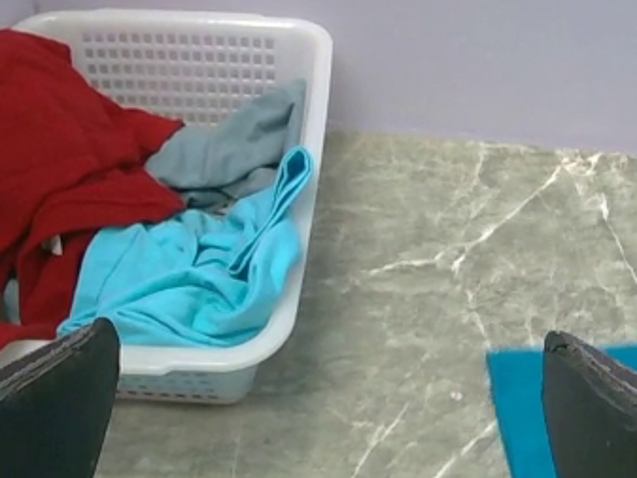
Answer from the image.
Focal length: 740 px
Prompt: What distance is the spot at pixel [120, 167] from the camera at (cm)? Answer in JSON.
Response: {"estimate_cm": 55.1}

Prompt: What distance is the spot at pixel [2, 106] from the camera at (cm)? Answer in JSON.
Response: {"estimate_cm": 49.2}

Prompt: What distance is the spot at pixel [155, 91] from the camera at (cm)? Answer in JSON.
Response: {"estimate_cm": 65.4}

Prompt: What distance is the spot at pixel [626, 136] from the camera at (cm)? Answer in JSON.
Response: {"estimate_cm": 65.0}

Prompt: What distance is the spot at pixel [600, 189] from the camera at (cm)? Answer in JSON.
Response: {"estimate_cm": 62.5}

Prompt: What distance is the spot at pixel [420, 244] from the camera at (cm)? Answer in JSON.
Response: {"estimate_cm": 58.6}

Prompt: Can you tell if the spot at pixel [120, 140] is more than 40 centimetres away from the camera? Answer in JSON.
Response: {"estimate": true}

